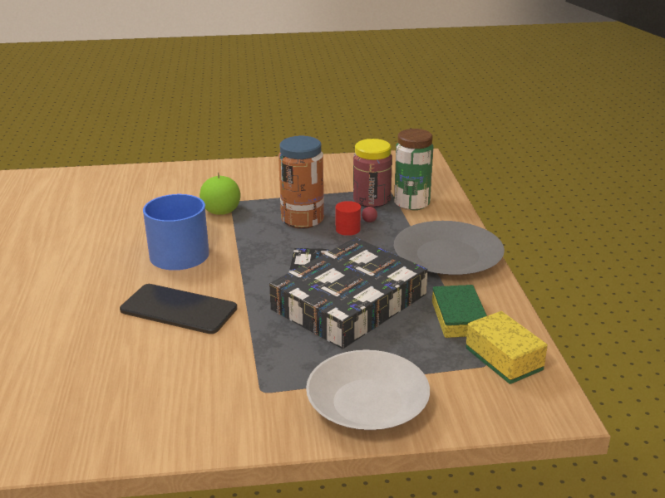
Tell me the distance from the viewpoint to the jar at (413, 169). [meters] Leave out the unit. 1.32
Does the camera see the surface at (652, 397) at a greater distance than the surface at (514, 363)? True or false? true
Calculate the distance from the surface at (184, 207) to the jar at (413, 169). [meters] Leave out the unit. 0.38
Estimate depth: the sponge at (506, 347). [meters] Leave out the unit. 0.96
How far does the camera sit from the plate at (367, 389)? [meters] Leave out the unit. 0.95
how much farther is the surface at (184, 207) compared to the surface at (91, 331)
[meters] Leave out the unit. 0.18
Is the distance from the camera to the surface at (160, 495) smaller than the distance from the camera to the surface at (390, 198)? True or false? false
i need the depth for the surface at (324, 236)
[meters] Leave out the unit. 1.28
